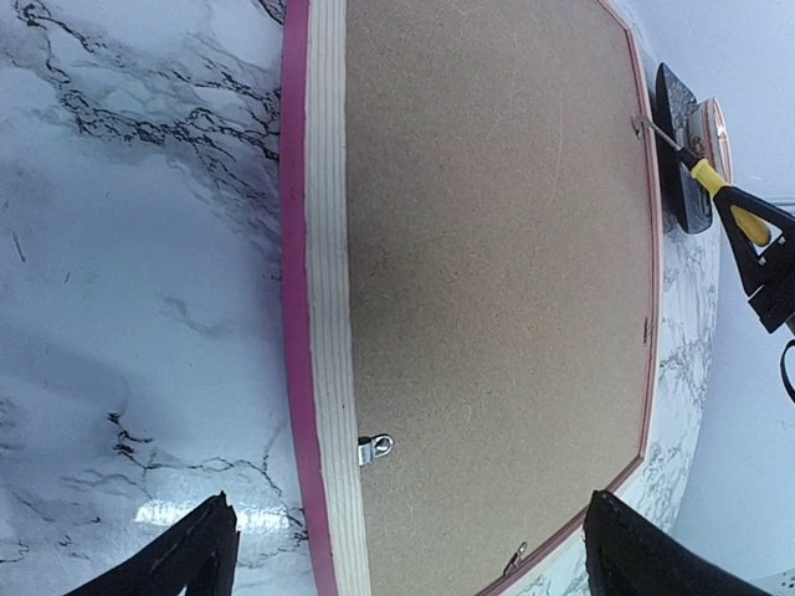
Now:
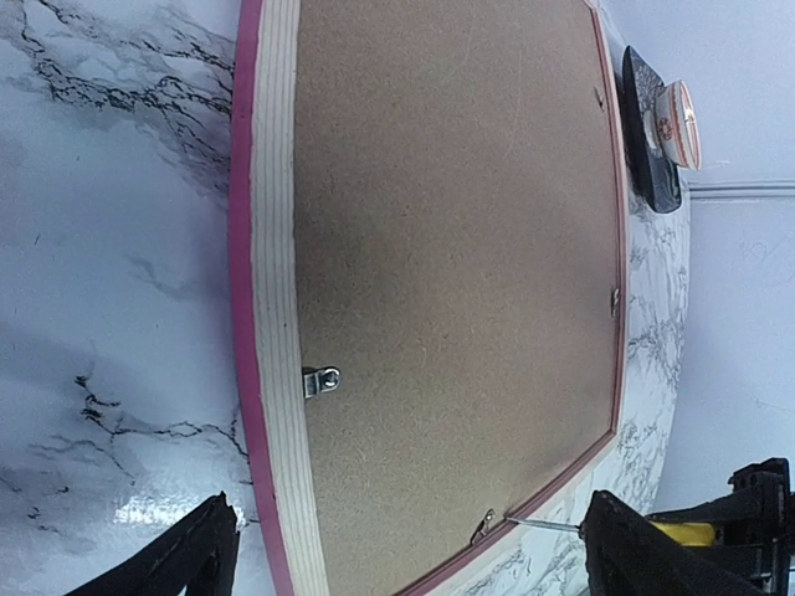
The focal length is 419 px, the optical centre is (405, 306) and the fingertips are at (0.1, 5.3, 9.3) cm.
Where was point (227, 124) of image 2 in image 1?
[261, 158]
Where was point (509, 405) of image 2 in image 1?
[545, 446]
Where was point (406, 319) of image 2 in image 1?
[453, 382]
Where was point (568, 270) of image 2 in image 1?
[604, 309]
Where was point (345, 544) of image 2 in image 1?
[391, 585]
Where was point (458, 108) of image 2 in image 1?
[503, 162]
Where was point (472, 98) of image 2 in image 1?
[516, 148]
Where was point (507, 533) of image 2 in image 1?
[538, 562]
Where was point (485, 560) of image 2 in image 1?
[514, 588]
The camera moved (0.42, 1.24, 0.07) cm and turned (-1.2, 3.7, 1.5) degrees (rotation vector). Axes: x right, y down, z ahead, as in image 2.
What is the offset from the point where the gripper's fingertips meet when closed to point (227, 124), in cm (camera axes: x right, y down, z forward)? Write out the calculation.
Same point in image 1: (261, 158)
Lens distortion: too large to triangulate
Estimated depth ≈ 12.1 cm
Right of the camera ≈ -5.9 cm
Down from the camera ≈ -6.0 cm
Offset = (right, down, depth) − fingertips = (-5.9, -6.0, 12.1) − (0.1, 5.3, 9.3) = (-6.0, -11.3, 2.8) cm
Is that point where the fingertips would close? no
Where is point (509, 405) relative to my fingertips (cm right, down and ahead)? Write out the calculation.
Same point in image 1: (545, 446)
Lens distortion: too large to triangulate
Estimated depth ≈ 21.9 cm
Right of the camera ≈ 5.7 cm
Down from the camera ≈ 5.4 cm
Offset = (right, down, depth) − fingertips = (5.7, 5.4, 21.9) − (0.1, 5.3, 9.3) = (5.6, 0.1, 12.6) cm
Is that point where the fingertips would close? no
